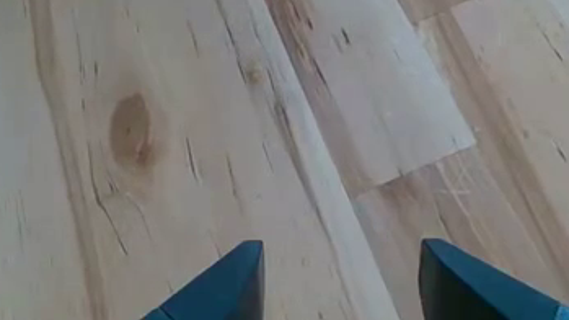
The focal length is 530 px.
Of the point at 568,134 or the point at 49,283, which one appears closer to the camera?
the point at 568,134

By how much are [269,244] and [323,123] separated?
0.146ft

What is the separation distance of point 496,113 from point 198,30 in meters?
0.115

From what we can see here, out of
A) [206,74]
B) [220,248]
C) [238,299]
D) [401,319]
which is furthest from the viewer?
[206,74]

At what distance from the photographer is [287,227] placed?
6.66 inches

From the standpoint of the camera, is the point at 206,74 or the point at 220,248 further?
the point at 206,74

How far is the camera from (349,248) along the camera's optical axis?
162 millimetres

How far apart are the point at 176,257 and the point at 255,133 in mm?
50

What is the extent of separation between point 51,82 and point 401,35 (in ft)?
0.463

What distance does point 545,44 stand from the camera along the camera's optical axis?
0.558 feet

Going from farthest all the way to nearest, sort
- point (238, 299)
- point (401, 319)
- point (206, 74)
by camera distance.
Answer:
1. point (206, 74)
2. point (401, 319)
3. point (238, 299)

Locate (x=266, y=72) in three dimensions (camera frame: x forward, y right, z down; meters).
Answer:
(0.193, -0.006, -0.032)

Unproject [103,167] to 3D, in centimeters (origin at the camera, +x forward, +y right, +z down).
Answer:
(19.6, -6.7, 0.3)

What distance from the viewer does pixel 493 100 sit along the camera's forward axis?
6.60 inches

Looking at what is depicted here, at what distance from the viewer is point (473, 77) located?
0.172 m

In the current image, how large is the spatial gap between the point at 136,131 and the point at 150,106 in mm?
11

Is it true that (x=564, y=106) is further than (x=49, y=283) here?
No

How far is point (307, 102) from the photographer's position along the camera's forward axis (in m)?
0.184

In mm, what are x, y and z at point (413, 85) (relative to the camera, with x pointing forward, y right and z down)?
(177, 43, -25)

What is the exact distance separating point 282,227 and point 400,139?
0.047 m

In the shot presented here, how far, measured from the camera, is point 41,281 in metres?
0.185

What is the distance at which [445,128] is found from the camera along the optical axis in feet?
0.551

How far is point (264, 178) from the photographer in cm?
17.8
